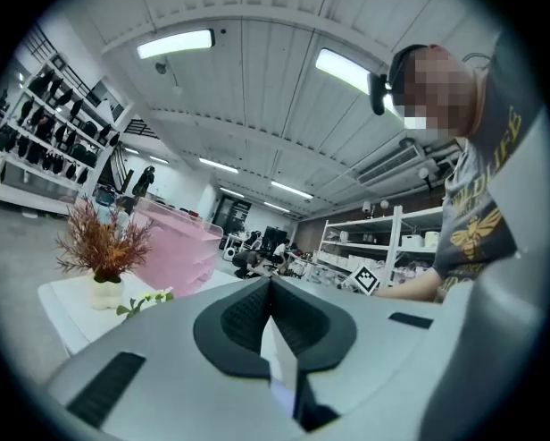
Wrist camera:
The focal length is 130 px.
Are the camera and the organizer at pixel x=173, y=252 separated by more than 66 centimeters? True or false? False.
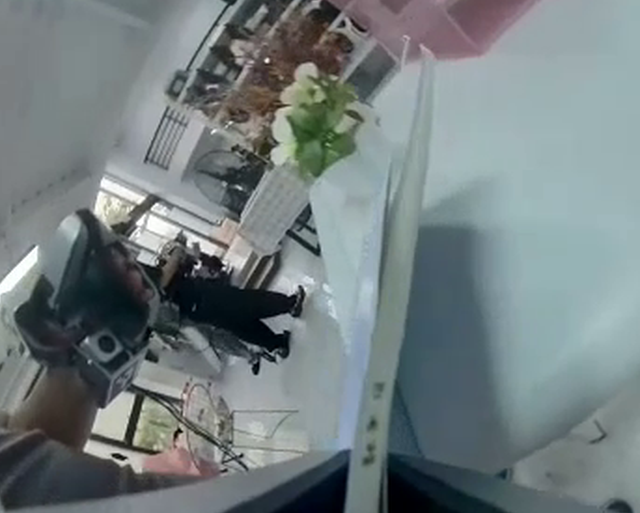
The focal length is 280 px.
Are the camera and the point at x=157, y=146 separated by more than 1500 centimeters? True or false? False.
